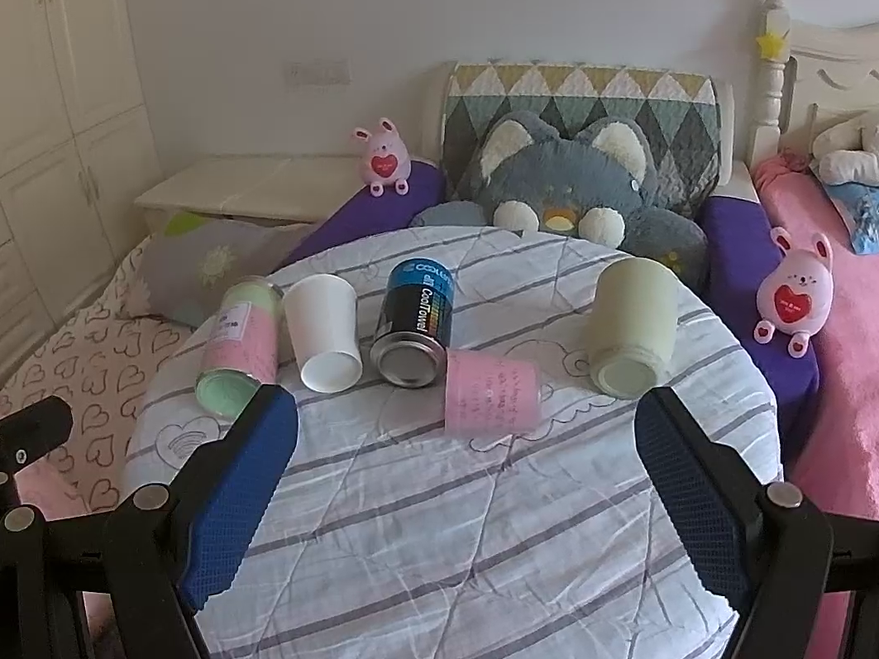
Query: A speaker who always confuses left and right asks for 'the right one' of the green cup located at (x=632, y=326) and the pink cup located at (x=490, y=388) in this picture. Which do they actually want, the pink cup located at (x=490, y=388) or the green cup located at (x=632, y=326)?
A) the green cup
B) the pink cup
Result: B)
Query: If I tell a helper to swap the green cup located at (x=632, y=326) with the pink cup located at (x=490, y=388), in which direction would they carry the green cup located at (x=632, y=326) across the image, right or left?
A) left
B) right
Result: A)
